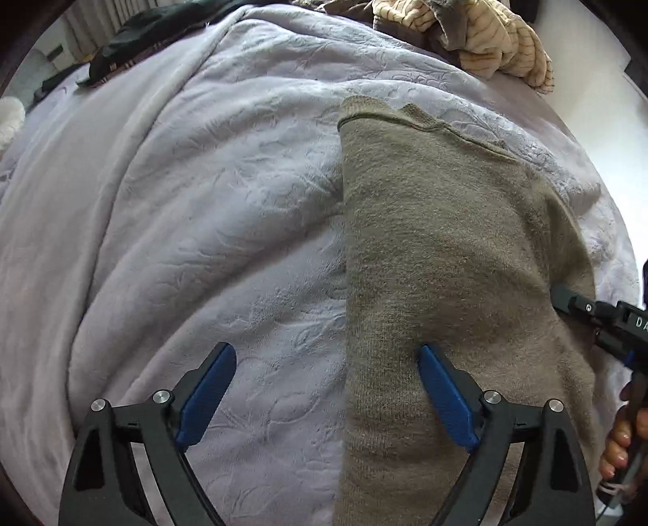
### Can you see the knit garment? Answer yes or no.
yes

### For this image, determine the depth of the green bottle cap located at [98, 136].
green bottle cap not visible

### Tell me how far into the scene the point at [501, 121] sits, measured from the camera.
about 17.6 cm

